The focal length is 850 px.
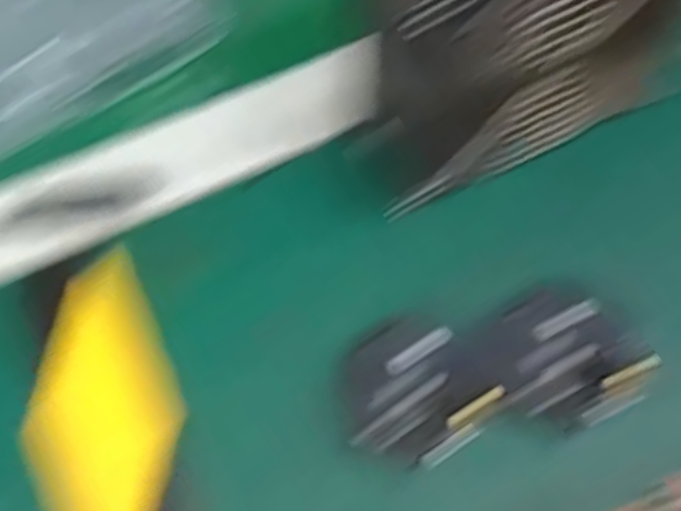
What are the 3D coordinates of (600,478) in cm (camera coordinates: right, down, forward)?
(25.0, 21.5, 83.0)

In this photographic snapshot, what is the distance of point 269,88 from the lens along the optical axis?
1.171 feet

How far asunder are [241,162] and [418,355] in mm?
112

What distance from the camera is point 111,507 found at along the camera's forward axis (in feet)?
0.96

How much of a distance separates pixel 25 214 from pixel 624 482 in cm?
67.0

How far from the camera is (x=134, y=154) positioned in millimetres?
352

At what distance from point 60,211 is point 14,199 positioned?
2.2cm

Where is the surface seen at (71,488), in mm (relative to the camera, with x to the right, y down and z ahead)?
(-95, 83, 296)

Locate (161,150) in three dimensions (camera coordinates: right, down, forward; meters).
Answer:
(-0.075, -0.044, 0.352)

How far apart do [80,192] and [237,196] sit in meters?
0.07

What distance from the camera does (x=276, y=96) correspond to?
35.8cm

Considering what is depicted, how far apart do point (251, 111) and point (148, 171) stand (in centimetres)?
5.0

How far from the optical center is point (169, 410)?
0.31 m

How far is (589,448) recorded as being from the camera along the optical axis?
2.754ft

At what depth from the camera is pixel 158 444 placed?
1.002 ft

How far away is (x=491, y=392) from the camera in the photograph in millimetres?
299

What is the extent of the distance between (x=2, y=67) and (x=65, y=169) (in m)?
0.06

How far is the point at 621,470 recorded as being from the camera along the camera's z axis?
2.726 ft
